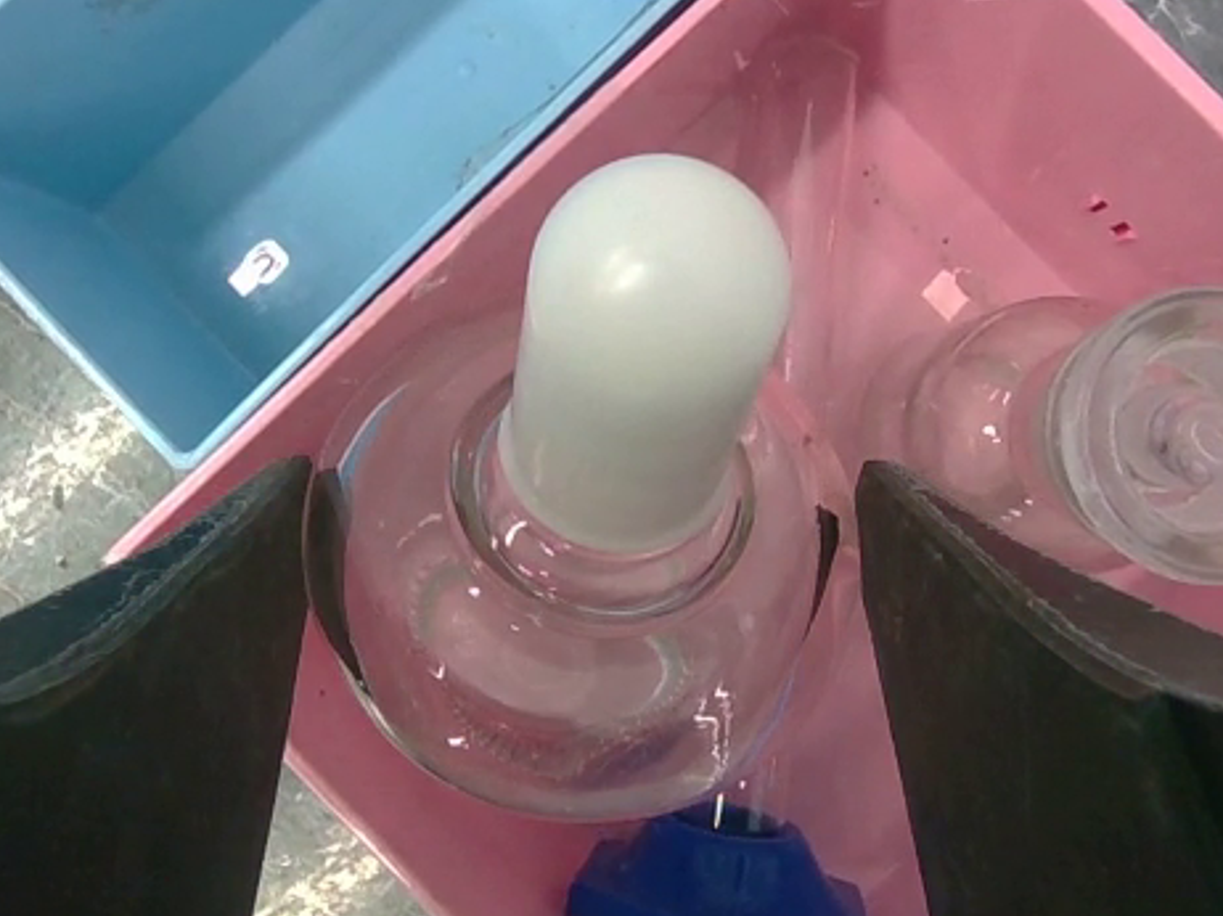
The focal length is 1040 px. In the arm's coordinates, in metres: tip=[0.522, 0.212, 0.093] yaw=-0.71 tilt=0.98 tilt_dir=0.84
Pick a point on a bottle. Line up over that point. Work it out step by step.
Bottle: at (588, 533)
Going straight down, the gripper lands at: (591, 493)
Gap right in the image ~ -0.001 m
Gap up in the image ~ -0.003 m
Image right, in the arm's axes = (cos(yaw), sin(yaw)) = (cos(-0.71), sin(-0.71)) = (0.758, -0.652)
Image up, in the arm's axes = (-sin(yaw), cos(yaw)) = (0.652, 0.758)
Move = gap right * image right + gap up * image up = -0.001 * (0.758, -0.652) + (-0.003) * (0.652, 0.758) = (-0.003, -0.002) m
New position = tip + move = (0.522, 0.212) + (-0.003, -0.002) = (0.519, 0.210) m
Distance to move = sqrt((-0.003)**2 + (-0.002)**2) = 0.004 m
Lined up before moving (within 0.02 m)? 0.004 < 0.02, so yes
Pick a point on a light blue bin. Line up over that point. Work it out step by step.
Light blue bin: at (223, 107)
Going straight down, the gripper lands at: (591, 493)
Gap right in the image ~ -0.077 m
Gap up in the image ~ 0.080 m
Image right, in the arm's axes = (cos(yaw), sin(yaw)) = (cos(-0.71), sin(-0.71)) = (0.758, -0.652)
Image up, in the arm's axes = (-sin(yaw), cos(yaw)) = (0.652, 0.758)
Move = gap right * image right + gap up * image up = -0.077 * (0.758, -0.652) + 0.080 * (0.652, 0.758) = (-0.006, 0.111) m
New position = tip + move = (0.522, 0.212) + (-0.006, 0.111) = (0.516, 0.323) m
Distance to move = sqrt((-0.006)**2 + 0.111**2) = 0.111 m
Lined up before moving (within 0.02 m)? 0.111 >= 0.02, so no
